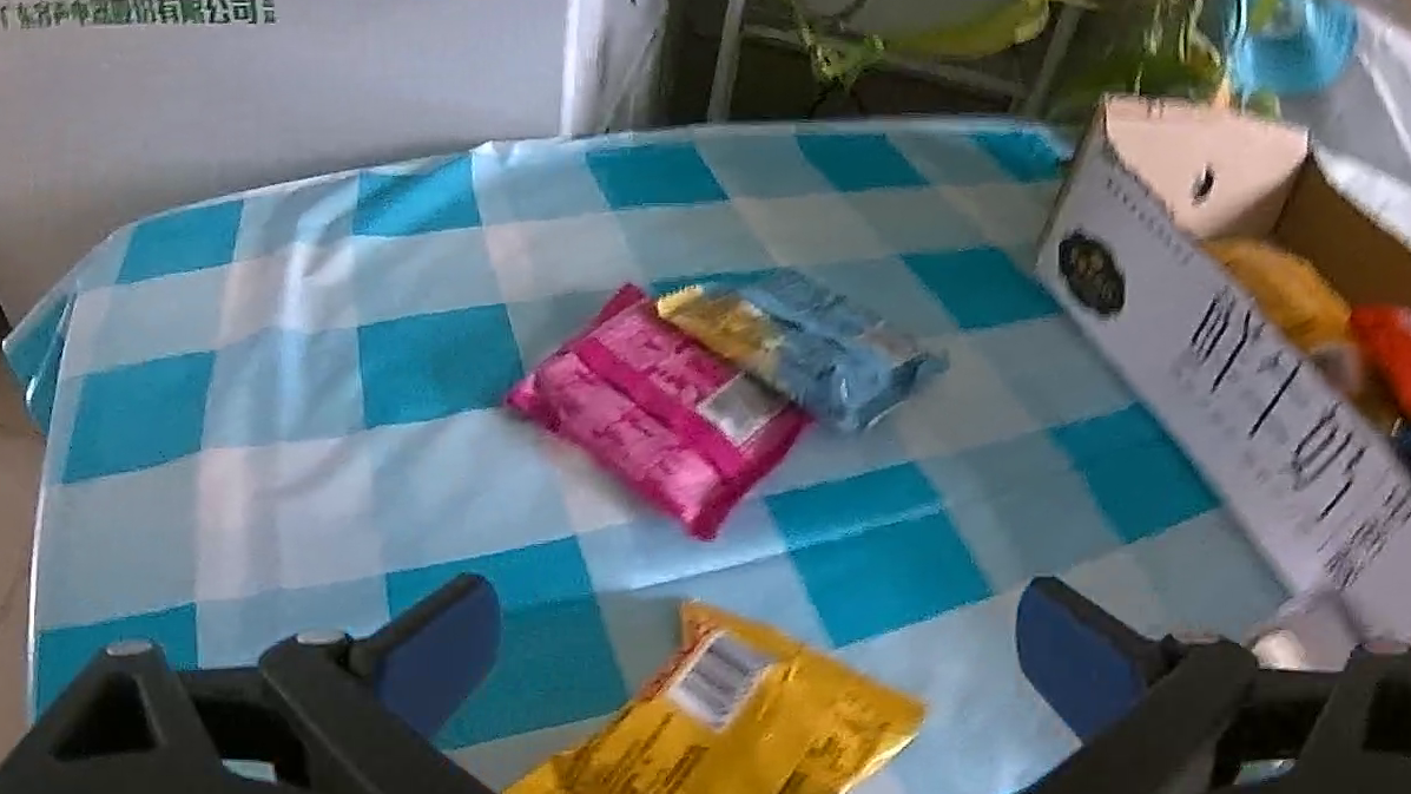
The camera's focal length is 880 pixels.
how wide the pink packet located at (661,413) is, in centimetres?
Around 7.5 centimetres, I'd say.

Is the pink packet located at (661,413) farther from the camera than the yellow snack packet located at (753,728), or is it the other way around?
The pink packet is further away.

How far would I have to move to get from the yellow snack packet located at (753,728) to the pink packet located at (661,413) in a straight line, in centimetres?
Somewhere around 10.4 centimetres.

